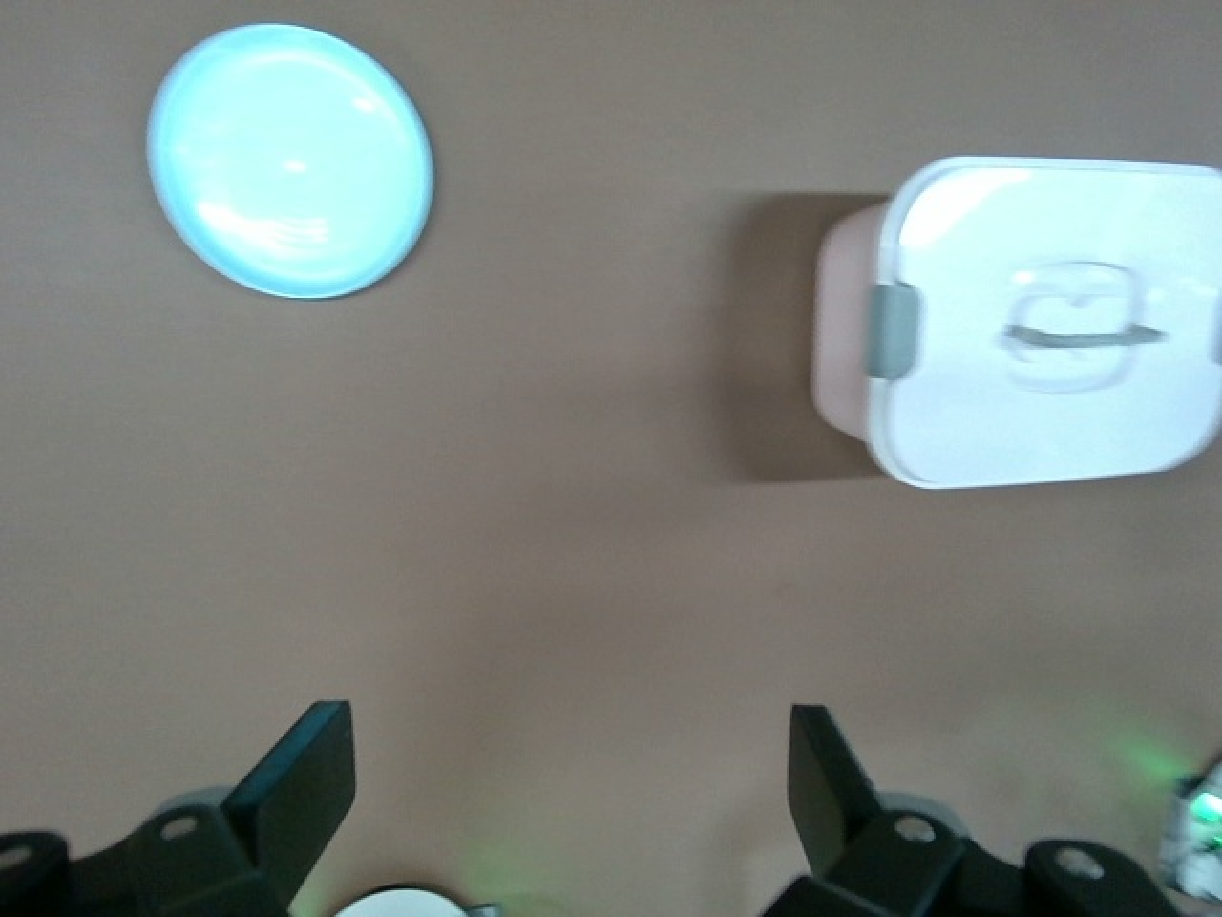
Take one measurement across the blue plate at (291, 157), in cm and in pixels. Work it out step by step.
Actual size ≈ 19.2 cm
Edges: (149, 161), (432, 161)
Size in the image = 432 − 149 = 283 px
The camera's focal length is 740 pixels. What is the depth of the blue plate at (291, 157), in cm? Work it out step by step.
Depth = focal length × actual size / size in the image = 740 × 19.2 / 283 = 50.2 cm
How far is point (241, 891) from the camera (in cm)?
8.5
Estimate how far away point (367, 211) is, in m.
0.559
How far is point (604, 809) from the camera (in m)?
0.730
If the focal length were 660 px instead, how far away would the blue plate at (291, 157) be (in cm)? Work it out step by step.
Depth = focal length × actual size / size in the image = 660 × 19.2 / 283 = 44.8 cm
